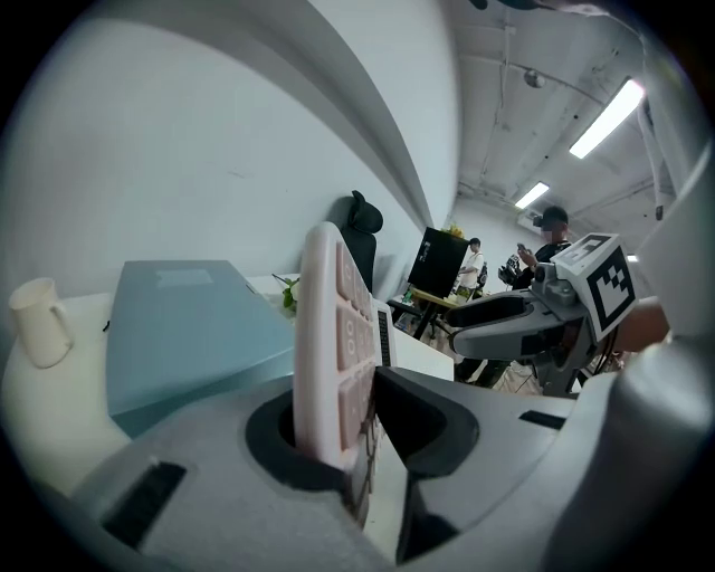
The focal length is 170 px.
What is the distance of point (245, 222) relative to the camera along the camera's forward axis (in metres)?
0.432

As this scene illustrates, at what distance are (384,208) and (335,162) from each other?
633 mm

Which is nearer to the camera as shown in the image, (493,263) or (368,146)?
(368,146)

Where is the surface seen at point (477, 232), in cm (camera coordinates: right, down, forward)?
(305.3, -128.4, 367.0)

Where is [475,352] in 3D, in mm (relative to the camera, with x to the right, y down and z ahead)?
(106, 62, 127)

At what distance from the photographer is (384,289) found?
2.093 metres

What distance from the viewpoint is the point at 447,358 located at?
0.414m

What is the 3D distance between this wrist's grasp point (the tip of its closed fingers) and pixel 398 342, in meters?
0.352

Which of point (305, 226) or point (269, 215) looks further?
point (305, 226)

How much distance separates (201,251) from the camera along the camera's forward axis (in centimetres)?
34.9

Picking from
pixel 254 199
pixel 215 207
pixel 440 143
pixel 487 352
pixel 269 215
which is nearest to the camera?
pixel 487 352

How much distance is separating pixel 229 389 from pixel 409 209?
6.165 feet

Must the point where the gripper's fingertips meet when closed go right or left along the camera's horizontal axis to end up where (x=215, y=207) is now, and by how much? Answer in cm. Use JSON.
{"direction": "left", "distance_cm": 37.7}

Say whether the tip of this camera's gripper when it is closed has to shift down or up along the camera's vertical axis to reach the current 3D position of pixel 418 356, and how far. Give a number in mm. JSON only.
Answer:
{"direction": "down", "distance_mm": 132}

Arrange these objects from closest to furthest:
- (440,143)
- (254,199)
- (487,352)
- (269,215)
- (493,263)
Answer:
(487,352)
(254,199)
(269,215)
(440,143)
(493,263)

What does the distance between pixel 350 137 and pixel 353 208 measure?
1.080ft

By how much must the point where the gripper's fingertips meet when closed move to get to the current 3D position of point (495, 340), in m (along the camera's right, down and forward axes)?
(0.108, -0.005, 0.005)

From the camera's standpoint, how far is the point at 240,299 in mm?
254

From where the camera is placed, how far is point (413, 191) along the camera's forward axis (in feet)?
4.348

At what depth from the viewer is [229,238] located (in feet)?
1.337

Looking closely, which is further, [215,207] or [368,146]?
[368,146]

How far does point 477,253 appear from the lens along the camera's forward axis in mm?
2636

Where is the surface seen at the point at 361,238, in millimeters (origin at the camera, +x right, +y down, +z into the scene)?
(20, -238, 876)

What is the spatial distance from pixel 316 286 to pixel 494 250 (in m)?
4.891

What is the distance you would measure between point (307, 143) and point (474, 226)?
15.186 feet

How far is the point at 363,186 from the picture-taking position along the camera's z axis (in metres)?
0.845

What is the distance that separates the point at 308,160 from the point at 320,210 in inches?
8.24
